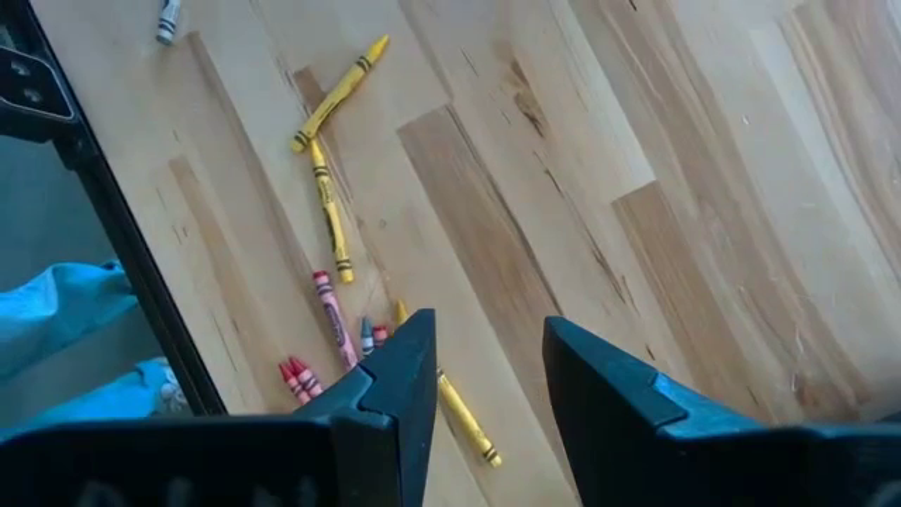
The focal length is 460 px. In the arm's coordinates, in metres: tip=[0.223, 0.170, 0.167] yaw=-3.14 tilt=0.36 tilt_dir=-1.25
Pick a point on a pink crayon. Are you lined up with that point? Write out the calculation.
Pink crayon: at (320, 276)
Spot straight below the gripper: (507, 279)
Gap right in the image ≈ -0.120 m
Gap up in the image ≈ 0.000 m
Image right, in the arm's axes = (cos(yaw), sin(yaw)) = (cos(-3.14), sin(-3.14)) = (-1.000, -0.002)
Image up, in the arm's axes = (-sin(yaw), cos(yaw)) = (0.002, -1.000)
Move = gap right · image right + gap up · image up = -0.120 · (-1.000, -0.002) + 0.000 · (0.002, -1.000) = (0.120, 0.000) m
Goal = tip + move = (0.223, 0.170) + (0.120, 0.000) = (0.343, 0.170) m
Length of the move = √(0.120² + 0.000²) = 0.120 m
Lined up (within 0.02 m)? 0.120 ≥ 0.02, so no
